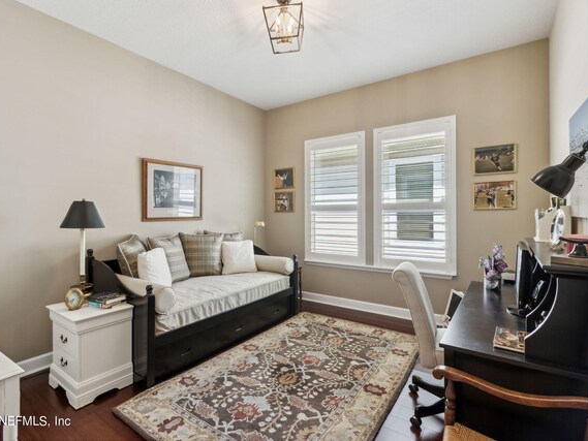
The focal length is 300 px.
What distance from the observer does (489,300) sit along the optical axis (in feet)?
6.77

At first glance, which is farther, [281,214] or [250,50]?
[281,214]

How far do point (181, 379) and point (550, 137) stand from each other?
12.6ft

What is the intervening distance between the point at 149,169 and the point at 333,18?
2.30 meters

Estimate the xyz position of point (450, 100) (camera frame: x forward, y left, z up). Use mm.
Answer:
(3356, -1715, 1320)

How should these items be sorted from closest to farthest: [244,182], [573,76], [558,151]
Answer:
[573,76]
[558,151]
[244,182]

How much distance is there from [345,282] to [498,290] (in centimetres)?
200

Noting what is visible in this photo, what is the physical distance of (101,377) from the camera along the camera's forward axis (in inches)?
81.0

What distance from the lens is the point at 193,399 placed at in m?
2.03

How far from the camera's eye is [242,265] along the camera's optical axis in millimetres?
3588

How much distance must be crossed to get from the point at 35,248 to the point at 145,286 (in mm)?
1038

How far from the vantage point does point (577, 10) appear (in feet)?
6.07

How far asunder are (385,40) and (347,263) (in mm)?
2580

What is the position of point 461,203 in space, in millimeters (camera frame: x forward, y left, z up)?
(3309, -1814, 179)

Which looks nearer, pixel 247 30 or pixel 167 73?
pixel 247 30

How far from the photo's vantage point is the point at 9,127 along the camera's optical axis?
7.42 feet

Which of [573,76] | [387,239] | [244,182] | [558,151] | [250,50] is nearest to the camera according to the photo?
[573,76]

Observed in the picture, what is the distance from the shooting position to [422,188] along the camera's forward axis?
353 centimetres

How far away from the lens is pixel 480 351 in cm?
129

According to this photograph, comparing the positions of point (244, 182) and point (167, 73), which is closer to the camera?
point (167, 73)

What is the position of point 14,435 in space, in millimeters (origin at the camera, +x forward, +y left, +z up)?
(1353, 1284, -989)

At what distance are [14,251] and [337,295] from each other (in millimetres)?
3418

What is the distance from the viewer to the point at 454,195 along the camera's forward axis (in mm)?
3339
